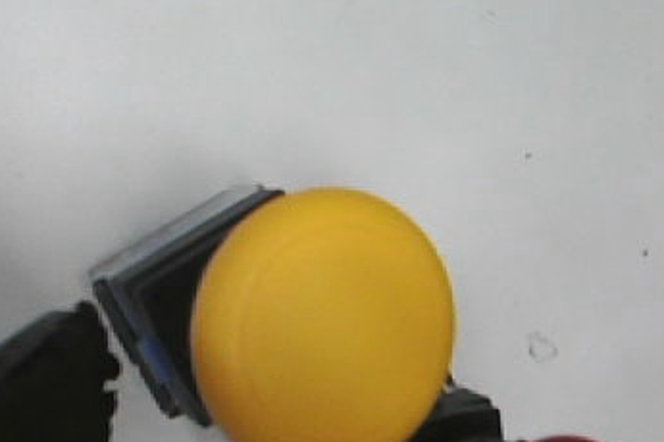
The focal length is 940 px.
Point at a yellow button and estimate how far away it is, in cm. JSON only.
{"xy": [322, 314], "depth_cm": 12.8}
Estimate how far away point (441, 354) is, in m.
0.137
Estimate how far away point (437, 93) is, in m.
0.225
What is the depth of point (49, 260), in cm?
18.3
